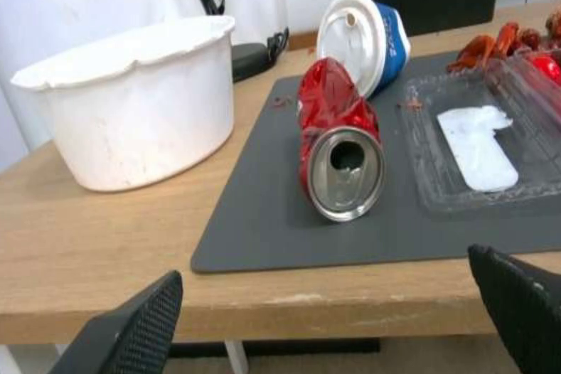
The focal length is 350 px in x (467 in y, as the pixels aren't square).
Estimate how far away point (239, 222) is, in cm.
28.2
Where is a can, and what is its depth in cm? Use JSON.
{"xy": [336, 147], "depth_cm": 23.5}
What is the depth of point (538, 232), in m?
0.21
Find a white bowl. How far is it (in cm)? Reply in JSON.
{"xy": [138, 101], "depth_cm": 31.2}
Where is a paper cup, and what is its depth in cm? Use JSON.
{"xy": [365, 40], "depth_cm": 36.7}
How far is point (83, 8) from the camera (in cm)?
77.2
